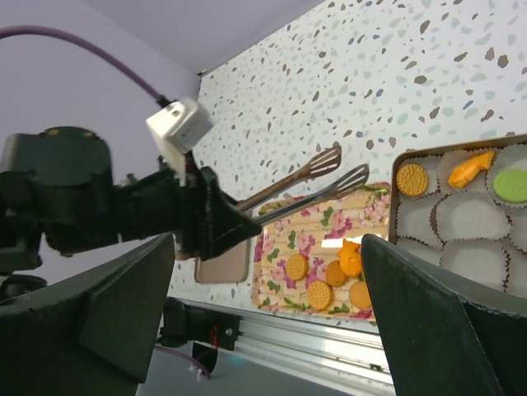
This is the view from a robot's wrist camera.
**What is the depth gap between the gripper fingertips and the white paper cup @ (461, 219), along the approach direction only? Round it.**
17 cm

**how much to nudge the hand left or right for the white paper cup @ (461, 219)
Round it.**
Right: 25 cm

